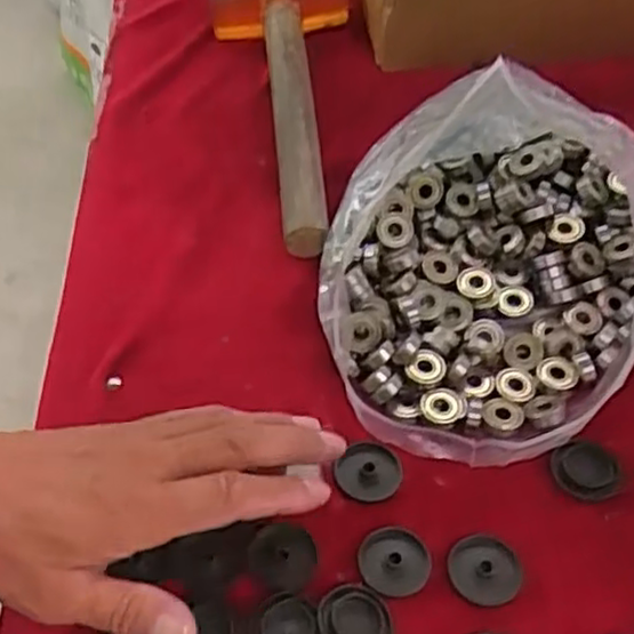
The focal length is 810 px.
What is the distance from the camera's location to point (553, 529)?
0.388 meters

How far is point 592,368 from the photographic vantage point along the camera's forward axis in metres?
0.440

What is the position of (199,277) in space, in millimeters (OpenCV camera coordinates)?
(-71, -24, 489)

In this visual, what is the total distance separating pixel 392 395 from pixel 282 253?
126mm

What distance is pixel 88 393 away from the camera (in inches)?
17.53

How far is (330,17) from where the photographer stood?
25.44 inches

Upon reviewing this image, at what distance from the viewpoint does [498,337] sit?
45.4 cm

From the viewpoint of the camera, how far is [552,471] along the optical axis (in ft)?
1.325

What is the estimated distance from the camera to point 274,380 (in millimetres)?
443

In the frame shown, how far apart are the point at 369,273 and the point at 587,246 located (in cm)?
12.7

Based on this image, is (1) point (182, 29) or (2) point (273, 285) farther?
(1) point (182, 29)

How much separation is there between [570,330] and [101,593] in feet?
0.942

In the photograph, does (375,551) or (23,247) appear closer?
(375,551)

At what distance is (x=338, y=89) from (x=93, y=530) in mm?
444

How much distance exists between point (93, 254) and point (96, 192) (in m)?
0.056

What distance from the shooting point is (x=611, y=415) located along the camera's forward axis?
428mm

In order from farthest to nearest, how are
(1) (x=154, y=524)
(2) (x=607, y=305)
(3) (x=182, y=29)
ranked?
(3) (x=182, y=29)
(2) (x=607, y=305)
(1) (x=154, y=524)

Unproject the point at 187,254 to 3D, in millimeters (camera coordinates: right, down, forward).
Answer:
(-80, -39, 500)

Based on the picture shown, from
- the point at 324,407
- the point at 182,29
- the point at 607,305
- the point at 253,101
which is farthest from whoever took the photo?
the point at 182,29

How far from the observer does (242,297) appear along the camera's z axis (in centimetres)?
47.6

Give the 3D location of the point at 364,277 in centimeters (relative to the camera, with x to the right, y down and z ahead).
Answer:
(2.7, -2.2, 45.9)

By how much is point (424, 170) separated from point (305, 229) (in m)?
0.079
